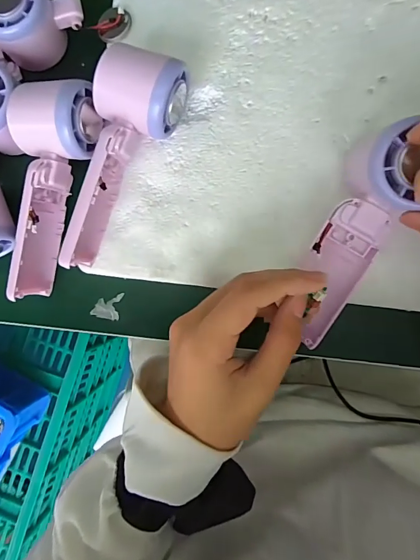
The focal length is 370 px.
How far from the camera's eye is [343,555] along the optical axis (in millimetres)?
263

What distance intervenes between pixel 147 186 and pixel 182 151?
1.57 inches

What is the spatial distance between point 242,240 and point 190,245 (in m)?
0.040

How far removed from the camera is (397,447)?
1.116ft

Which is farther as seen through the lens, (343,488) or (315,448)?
(315,448)

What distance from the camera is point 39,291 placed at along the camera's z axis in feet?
0.956

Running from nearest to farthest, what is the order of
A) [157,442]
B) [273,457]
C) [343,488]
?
[157,442] < [343,488] < [273,457]

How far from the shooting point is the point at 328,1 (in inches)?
11.20

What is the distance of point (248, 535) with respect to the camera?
11.22 inches

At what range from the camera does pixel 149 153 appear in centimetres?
29.2

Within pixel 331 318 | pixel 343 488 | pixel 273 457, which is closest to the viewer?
pixel 331 318

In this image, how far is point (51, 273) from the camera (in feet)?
0.974

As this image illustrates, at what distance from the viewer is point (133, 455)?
25.1cm

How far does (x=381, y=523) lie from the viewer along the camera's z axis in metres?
0.276

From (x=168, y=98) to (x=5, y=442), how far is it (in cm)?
51.6

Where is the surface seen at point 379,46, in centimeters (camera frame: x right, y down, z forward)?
(13.1, -18.4, 28.5)

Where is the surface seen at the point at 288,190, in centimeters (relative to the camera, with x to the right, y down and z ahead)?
(5.9, -7.0, 28.6)

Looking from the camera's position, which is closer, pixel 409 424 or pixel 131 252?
pixel 131 252

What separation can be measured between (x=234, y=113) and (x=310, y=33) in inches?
3.41

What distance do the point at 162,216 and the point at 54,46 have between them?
17.4 centimetres

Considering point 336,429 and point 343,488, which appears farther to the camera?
point 336,429

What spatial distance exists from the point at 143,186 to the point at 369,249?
174mm

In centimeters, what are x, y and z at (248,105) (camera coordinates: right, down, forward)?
(3.0, -14.0, 28.9)
